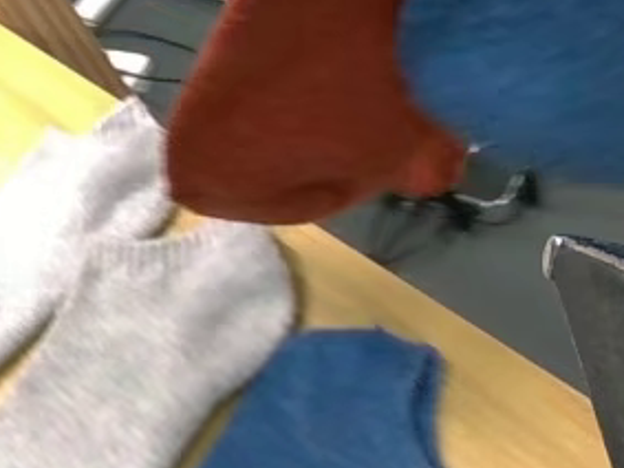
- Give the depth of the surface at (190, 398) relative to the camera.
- Close to 29.3 centimeters.
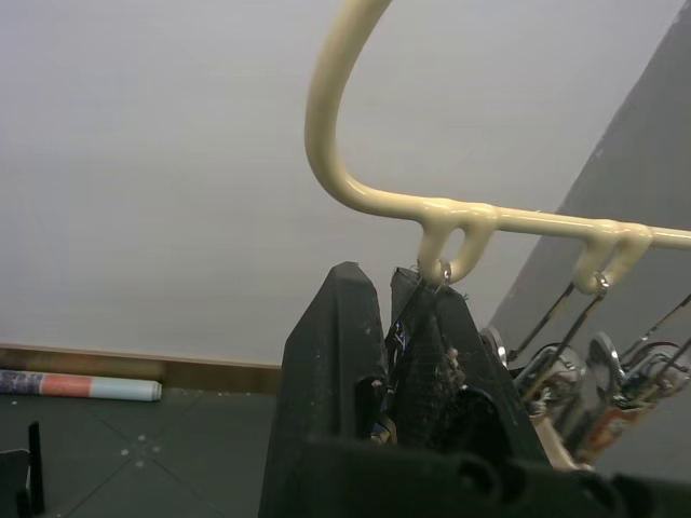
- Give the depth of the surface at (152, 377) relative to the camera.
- Close to 86.4 centimeters.
